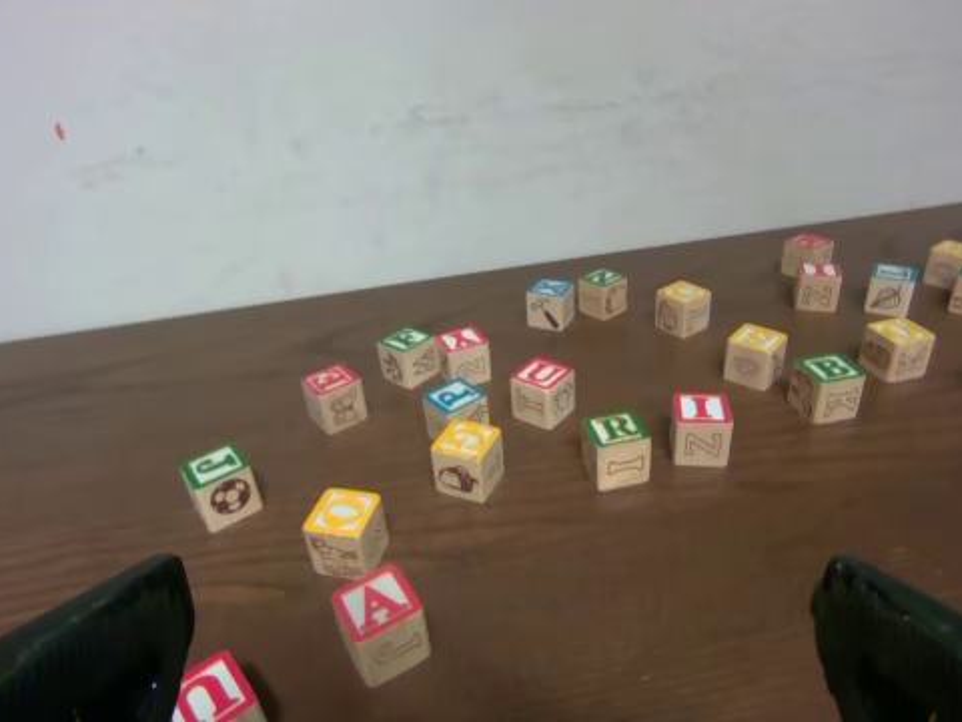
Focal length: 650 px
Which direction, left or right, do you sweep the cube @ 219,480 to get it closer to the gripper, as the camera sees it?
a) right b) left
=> a
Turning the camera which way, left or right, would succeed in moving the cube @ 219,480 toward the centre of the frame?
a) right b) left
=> b
